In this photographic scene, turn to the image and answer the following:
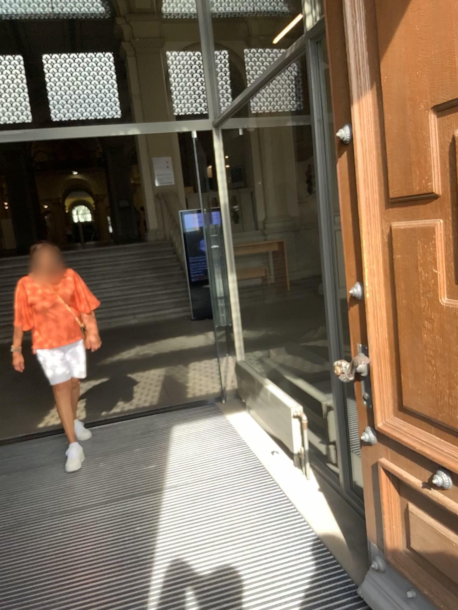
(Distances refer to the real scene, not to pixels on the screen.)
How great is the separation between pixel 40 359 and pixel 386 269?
2.70m

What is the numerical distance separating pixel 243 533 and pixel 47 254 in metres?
2.18

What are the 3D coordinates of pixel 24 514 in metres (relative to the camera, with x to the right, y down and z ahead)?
(-1.16, 1.23, 2.91)

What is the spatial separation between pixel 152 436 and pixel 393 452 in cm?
249

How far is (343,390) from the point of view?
269 centimetres

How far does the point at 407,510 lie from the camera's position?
1659mm

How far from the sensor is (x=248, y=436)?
360 centimetres

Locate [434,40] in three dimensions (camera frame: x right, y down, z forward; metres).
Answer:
(0.51, -0.64, 1.26)

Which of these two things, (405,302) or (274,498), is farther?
(274,498)

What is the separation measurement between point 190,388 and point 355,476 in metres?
2.35

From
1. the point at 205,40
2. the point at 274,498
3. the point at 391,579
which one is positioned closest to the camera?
the point at 391,579

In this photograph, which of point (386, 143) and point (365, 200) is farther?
point (365, 200)

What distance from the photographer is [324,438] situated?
3.27m

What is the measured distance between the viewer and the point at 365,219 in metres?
1.64

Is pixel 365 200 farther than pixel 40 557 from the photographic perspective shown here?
No

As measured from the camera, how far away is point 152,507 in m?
2.85

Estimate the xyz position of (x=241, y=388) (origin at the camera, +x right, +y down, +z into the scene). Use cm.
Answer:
(12, 82, 467)

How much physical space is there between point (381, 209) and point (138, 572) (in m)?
1.89

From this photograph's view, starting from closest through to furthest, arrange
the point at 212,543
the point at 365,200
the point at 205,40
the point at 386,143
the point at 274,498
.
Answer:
the point at 386,143 < the point at 365,200 < the point at 212,543 < the point at 274,498 < the point at 205,40

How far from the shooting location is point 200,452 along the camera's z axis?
3479 millimetres

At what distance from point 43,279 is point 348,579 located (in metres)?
2.60

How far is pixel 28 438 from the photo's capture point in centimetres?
407

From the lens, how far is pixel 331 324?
93.0 inches
